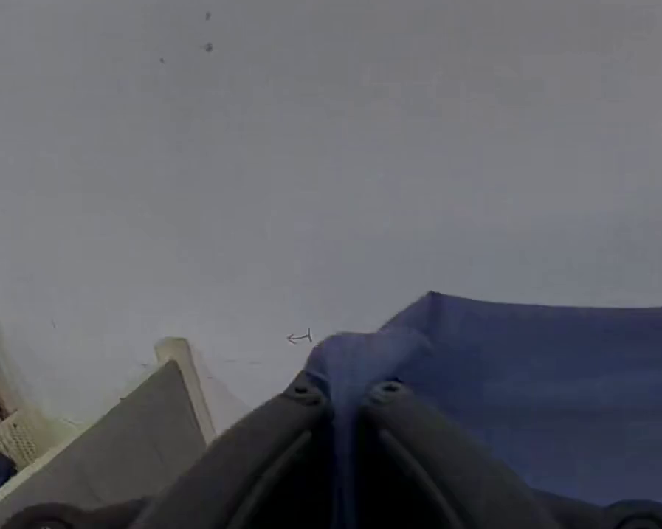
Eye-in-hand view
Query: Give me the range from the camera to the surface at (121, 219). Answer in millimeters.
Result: Close to 788 millimeters.
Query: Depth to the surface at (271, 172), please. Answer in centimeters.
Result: It's about 67.7 centimeters away.
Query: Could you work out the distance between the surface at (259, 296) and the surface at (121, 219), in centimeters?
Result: ~33.0 centimeters
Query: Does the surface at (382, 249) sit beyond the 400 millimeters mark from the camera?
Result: Yes.
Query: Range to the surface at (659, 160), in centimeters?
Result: The surface at (659, 160) sits about 51.2 centimeters away.
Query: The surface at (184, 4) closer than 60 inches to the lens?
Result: Yes.
